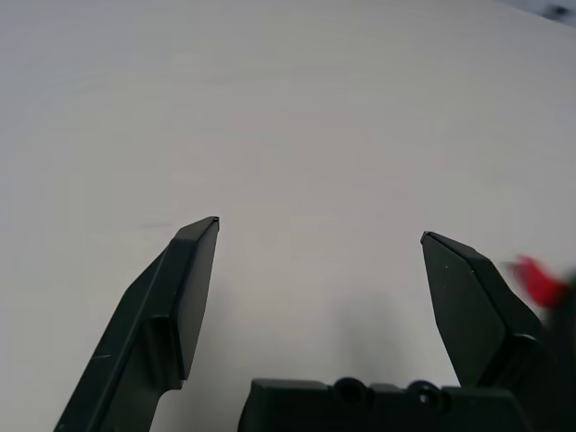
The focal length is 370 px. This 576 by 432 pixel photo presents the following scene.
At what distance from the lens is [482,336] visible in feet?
0.284

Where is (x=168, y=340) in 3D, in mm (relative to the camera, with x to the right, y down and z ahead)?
(-26, 28, 81)

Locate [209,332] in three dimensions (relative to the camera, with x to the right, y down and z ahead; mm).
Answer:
(-39, 57, 180)

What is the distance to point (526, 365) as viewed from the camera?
3.04 inches

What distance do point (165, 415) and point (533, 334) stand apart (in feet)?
0.467

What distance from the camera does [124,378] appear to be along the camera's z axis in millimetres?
66

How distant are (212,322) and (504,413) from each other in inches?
5.76

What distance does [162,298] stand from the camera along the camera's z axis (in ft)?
0.268

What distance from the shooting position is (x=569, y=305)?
0.206 meters

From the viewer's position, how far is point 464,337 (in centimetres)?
9.6

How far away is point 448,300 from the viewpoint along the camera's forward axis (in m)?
0.107

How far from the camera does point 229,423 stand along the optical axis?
154 mm

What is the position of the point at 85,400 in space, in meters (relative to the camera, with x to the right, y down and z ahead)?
(-0.034, 0.031, 0.060)

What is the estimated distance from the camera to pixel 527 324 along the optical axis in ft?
0.258

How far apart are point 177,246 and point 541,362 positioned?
3.48 inches

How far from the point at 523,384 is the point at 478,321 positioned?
1.6cm

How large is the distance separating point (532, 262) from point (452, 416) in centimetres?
20.9
